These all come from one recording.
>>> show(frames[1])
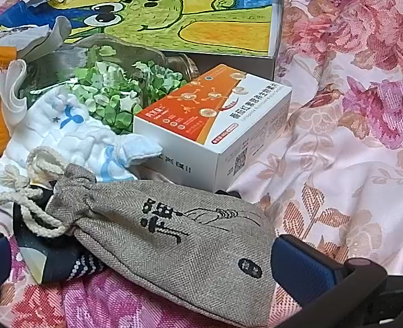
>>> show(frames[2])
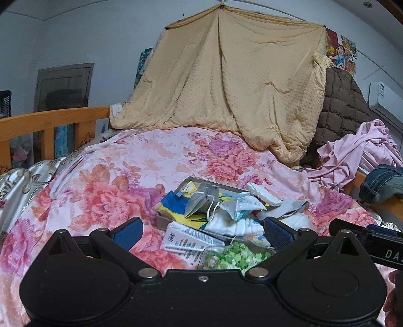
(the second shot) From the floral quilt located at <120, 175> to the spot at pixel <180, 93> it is 0.718 m.
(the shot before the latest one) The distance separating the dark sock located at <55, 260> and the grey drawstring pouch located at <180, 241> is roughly 0.078 m.
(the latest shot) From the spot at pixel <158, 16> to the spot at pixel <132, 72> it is 0.536 m.
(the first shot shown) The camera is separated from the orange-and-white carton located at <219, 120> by 0.295 m.
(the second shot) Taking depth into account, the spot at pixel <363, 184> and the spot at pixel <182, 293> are 0.646 m apart.
